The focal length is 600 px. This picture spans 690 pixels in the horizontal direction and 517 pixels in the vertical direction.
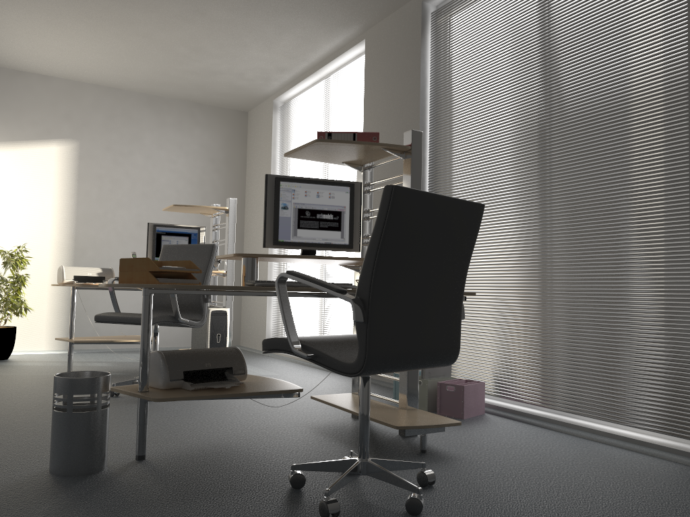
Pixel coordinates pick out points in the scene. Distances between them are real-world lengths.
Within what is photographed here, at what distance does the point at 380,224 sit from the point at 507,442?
5.42 ft

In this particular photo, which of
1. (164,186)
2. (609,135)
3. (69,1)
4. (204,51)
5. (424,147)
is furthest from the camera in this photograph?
(164,186)

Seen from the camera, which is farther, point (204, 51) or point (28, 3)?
point (204, 51)

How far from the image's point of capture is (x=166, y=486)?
7.09 feet

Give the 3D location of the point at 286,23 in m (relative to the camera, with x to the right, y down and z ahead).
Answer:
(-0.50, -2.00, 5.08)

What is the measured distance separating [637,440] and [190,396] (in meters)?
2.08

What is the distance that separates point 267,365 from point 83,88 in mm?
3745

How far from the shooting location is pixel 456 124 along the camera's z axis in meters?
4.20

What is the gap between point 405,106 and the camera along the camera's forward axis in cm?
463

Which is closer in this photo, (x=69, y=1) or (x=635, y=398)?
(x=635, y=398)

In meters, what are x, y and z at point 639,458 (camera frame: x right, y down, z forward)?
(1.33, 0.90, 2.69)

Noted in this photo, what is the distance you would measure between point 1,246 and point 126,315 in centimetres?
323

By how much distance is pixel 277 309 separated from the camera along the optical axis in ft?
22.0

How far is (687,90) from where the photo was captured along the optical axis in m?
2.78

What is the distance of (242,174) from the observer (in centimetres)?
754

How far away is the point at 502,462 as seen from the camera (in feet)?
8.44

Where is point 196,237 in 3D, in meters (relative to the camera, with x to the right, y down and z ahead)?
(-1.38, -0.20, 5.56)

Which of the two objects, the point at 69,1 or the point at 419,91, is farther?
the point at 69,1

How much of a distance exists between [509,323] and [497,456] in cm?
116

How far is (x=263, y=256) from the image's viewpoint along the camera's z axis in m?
2.81

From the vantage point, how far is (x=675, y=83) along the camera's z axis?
2839 millimetres

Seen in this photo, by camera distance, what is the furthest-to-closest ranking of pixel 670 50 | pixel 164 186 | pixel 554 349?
pixel 164 186 → pixel 554 349 → pixel 670 50

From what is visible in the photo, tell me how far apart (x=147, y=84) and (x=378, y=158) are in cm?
437
